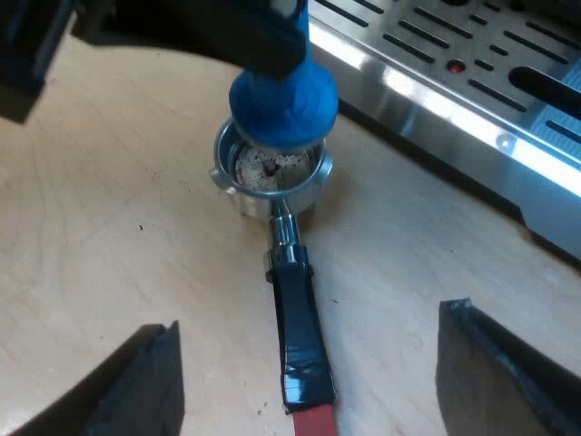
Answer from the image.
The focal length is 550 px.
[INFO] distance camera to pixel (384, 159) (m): 0.365
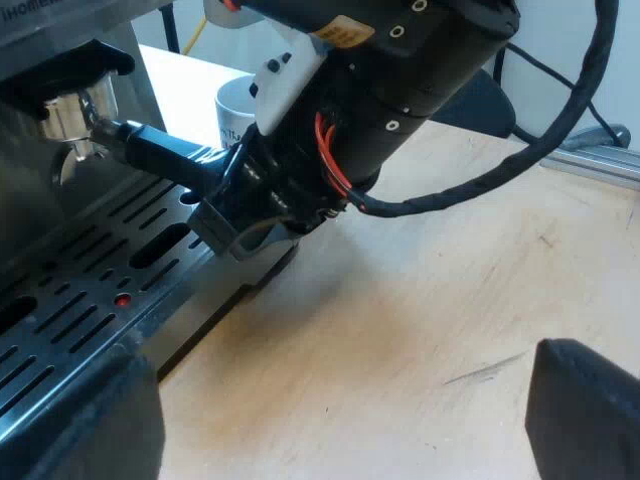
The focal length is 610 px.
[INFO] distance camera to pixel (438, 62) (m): 0.250
